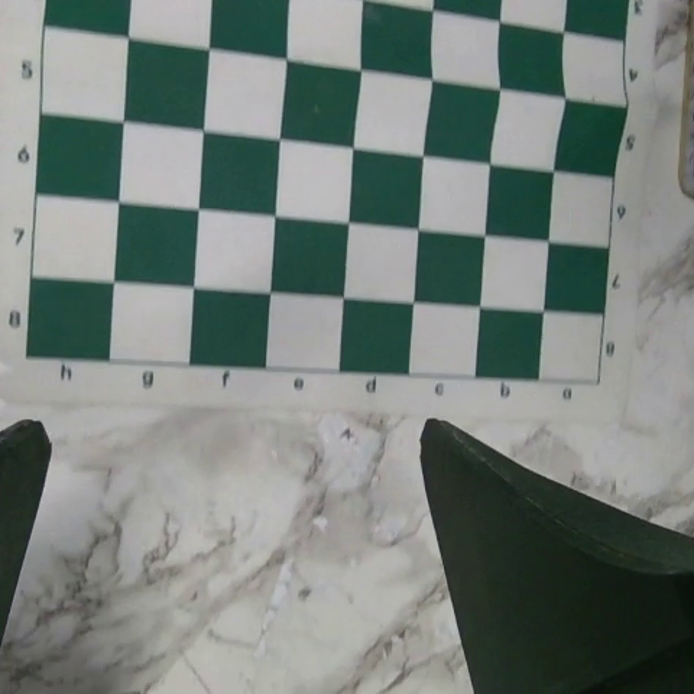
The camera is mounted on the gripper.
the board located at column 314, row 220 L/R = right
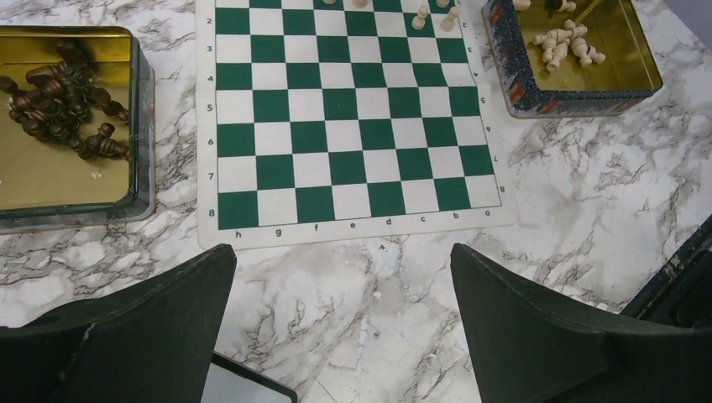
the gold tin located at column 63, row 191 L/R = left
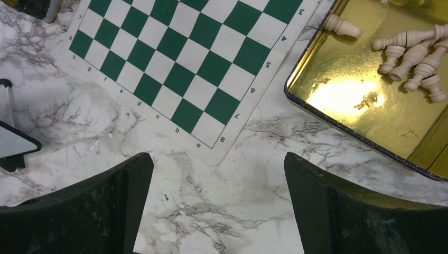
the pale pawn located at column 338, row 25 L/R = right
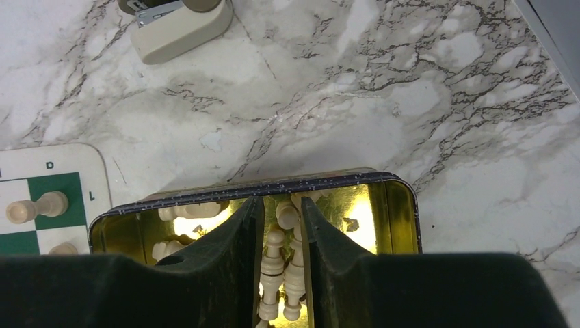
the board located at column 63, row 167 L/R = left
